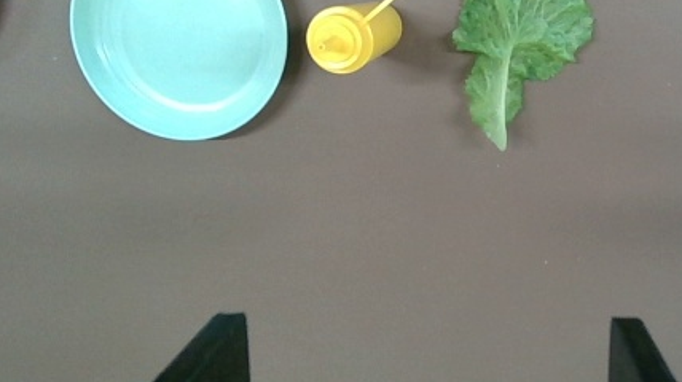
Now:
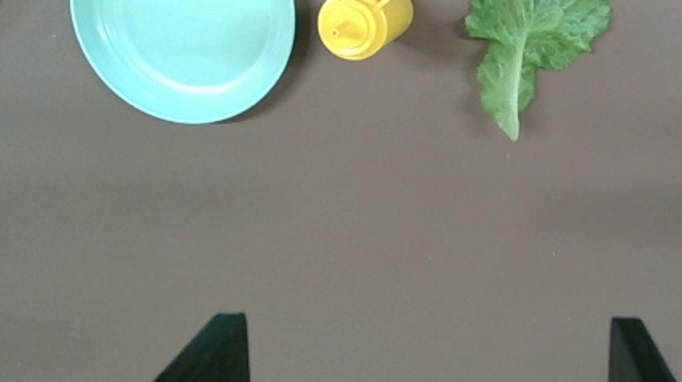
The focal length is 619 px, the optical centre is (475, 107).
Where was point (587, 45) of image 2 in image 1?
[571, 56]
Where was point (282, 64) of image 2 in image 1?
[276, 81]
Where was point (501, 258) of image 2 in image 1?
[494, 267]
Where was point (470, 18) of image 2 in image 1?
[458, 32]
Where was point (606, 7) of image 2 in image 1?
[589, 18]
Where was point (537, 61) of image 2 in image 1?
[524, 72]
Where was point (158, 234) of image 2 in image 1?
[157, 250]
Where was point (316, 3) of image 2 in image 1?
[306, 21]
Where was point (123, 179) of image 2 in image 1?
[123, 196]
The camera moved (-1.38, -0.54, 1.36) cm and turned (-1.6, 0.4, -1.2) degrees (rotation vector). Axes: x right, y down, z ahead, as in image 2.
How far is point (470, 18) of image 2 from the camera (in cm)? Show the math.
In image 1: (458, 32)
Lens distortion: small
With the camera's turn undone = (458, 32) rotated by (1.6, -0.4, 1.2) degrees = (455, 14)
Shift in x = 455 - 470 = -15 px
Pixels from centre = 455 - 475 = -20 px
Depth = (focal length × move right - pixels from centre × move ahead) / shift = (619 × (-1.38) - (-20) × 1.36) / (-15) = (-854.22 - (-27.2)) / (-15) = -827.02 / (-15) = 55.1 cm
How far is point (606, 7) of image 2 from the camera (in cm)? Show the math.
In image 1: (589, 18)
Lens distortion: small
With the camera's turn undone = (589, 18) rotated by (1.6, -0.4, 1.2) degrees = (587, 3)
Shift in x = 587 - 606 = -19 px
Pixels from centre = 587 - 475 = 112 px
Depth = (focal length × move right - pixels from centre × move ahead) / shift = (619 × (-1.38) - 112 × 1.36) / (-19) = (-854.22 - 152.32) / (-19) = -1006.54 / (-19) = 53.0 cm
